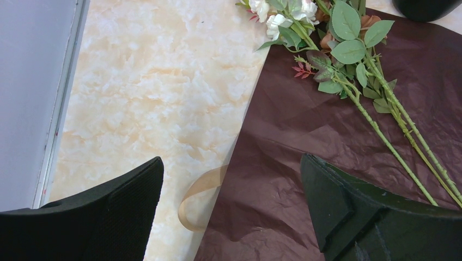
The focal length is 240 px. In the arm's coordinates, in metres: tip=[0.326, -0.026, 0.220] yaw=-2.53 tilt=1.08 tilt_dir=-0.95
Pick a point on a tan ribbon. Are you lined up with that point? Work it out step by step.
Tan ribbon: at (209, 181)
Spot straight below the gripper: (236, 171)
Offset right in the picture ≈ -0.039 m
Offset up in the picture ≈ -0.015 m
Picture right, in the arm's axes = (cos(yaw), sin(yaw)) = (cos(-2.53), sin(-2.53)) = (-0.819, -0.574)
Picture up, in the arm's axes = (-sin(yaw), cos(yaw)) = (0.574, -0.819)
Move = offset right × picture right + offset up × picture up = -0.039 × (-0.819, -0.574) + (-0.015) × (0.574, -0.819) = (0.023, 0.035) m
Target = tip + move = (0.326, -0.026) + (0.023, 0.035) = (0.349, 0.009) m
Length of the move = √(0.023² + 0.035²) = 0.042 m
Lined up (within 0.02 m)? 0.042 ≥ 0.02, so no
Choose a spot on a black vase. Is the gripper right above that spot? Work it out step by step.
Black vase: at (427, 11)
Spot straight below the gripper: (236, 171)
Offset right in the picture ≈ 0.291 m
Offset up in the picture ≈ 0.238 m
Picture right, in the arm's axes = (cos(yaw), sin(yaw)) = (cos(-2.53), sin(-2.53)) = (-0.819, -0.574)
Picture up, in the arm's axes = (-sin(yaw), cos(yaw)) = (0.574, -0.819)
Move = offset right × picture right + offset up × picture up = 0.291 × (-0.819, -0.574) + 0.238 × (0.574, -0.819) = (-0.102, -0.362) m
Target = tip + move = (0.326, -0.026) + (-0.102, -0.362) = (0.224, -0.388) m
Length of the move = √((-0.102)² + (-0.362)²) = 0.376 m
Lined up (within 0.02 m)? 0.376 ≥ 0.02, so no
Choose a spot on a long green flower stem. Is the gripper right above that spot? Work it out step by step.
Long green flower stem: at (345, 84)
Spot straight below the gripper: (236, 171)
Offset right in the picture ≈ 0.158 m
Offset up in the picture ≈ 0.123 m
Picture right, in the arm's axes = (cos(yaw), sin(yaw)) = (cos(-2.53), sin(-2.53)) = (-0.819, -0.574)
Picture up, in the arm's axes = (-sin(yaw), cos(yaw)) = (0.574, -0.819)
Move = offset right × picture right + offset up × picture up = 0.158 × (-0.819, -0.574) + 0.123 × (0.574, -0.819) = (-0.059, -0.191) m
Target = tip + move = (0.326, -0.026) + (-0.059, -0.191) = (0.267, -0.217) m
Length of the move = √((-0.059)² + (-0.191)²) = 0.200 m
Lined up (within 0.02 m)? 0.200 ≥ 0.02, so no
